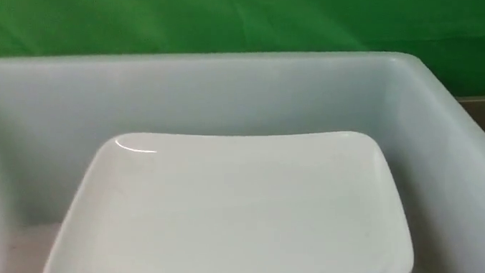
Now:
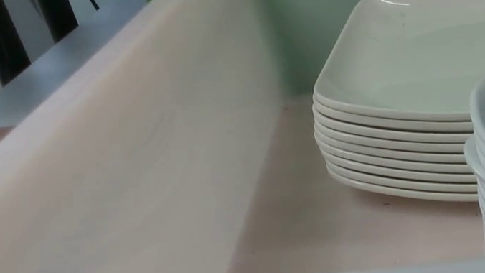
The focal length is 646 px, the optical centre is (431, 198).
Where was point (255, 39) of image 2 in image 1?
out of view
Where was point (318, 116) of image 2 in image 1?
out of view
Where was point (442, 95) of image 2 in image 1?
out of view
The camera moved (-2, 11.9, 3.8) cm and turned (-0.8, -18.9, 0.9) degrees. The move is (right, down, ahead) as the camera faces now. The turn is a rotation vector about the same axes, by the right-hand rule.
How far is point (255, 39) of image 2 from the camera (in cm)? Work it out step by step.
Same point in image 1: out of view, so can't triangulate
Depth: about 54.9 cm
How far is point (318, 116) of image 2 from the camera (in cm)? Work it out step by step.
Same point in image 1: out of view, so can't triangulate
Depth: about 41.1 cm
